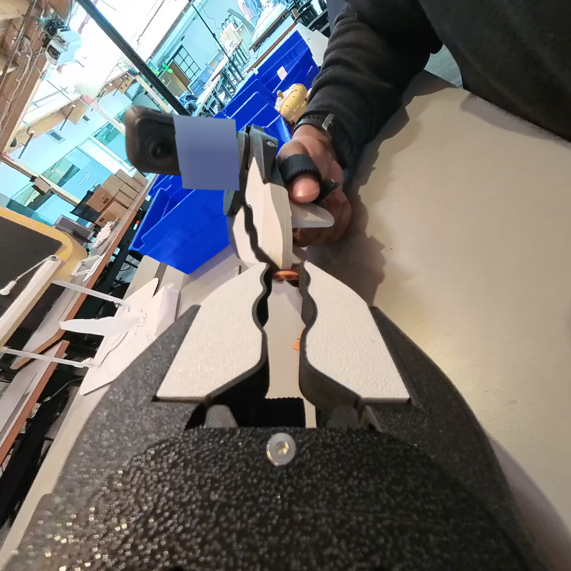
- Okay, the surface at (518, 194) versus the surface at (57, 367): which one's closer to the camera?
= surface at (518, 194)
- Compare the surface at (35, 89) with the surface at (251, 77): which one is closer to the camera?
= surface at (251, 77)
- How far is the surface at (428, 306) from me, looking through this camera (meters)?
= 0.169
- How far is the surface at (560, 87) from me, looking through this camera (meters)?
= 0.155
- Tell me how far into the scene the surface at (553, 394) sits, measured from the camera. [meters]
= 0.115
- What distance separates the surface at (57, 367) from the surface at (518, 194) (meters)?
= 1.936
